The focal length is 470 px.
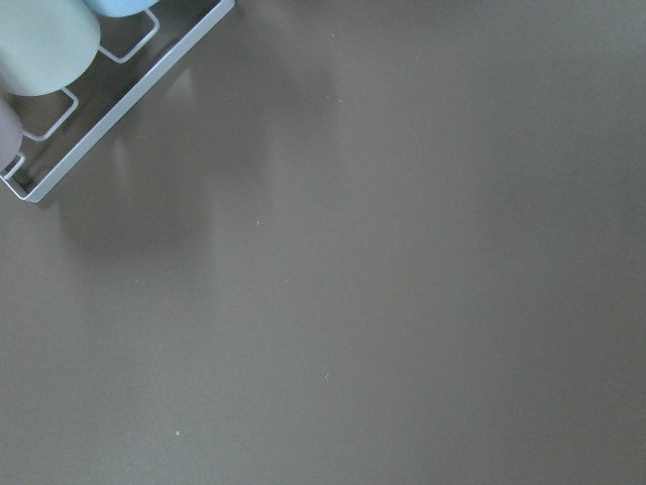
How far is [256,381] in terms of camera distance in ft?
1.142

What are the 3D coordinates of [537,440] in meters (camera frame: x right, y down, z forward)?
(0.148, 0.135, 0.325)

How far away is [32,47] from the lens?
267mm

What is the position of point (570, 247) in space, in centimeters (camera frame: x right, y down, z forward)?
(17.5, 0.1, 33.3)

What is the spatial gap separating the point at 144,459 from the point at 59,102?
0.954ft

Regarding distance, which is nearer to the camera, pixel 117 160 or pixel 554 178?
pixel 554 178

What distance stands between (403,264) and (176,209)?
0.180 metres

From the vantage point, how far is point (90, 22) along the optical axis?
292 mm

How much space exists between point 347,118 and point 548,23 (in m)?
0.164

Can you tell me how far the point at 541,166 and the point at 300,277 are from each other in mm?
193

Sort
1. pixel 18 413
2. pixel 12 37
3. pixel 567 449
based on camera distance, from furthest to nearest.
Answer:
pixel 18 413 → pixel 567 449 → pixel 12 37

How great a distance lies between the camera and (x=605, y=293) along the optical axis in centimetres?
32.8

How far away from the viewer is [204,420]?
350 millimetres

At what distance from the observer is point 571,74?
343 millimetres

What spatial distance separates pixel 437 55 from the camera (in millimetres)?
355

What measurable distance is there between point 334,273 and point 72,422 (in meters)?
0.233

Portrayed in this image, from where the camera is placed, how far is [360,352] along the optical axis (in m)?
0.342

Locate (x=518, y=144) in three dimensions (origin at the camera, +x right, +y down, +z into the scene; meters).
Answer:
(0.142, -0.073, 0.343)

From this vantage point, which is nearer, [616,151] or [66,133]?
[616,151]

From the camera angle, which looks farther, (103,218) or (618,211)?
(103,218)

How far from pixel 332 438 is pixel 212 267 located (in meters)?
0.154

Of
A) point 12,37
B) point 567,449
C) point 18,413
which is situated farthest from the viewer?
point 18,413

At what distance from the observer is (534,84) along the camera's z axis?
345 millimetres
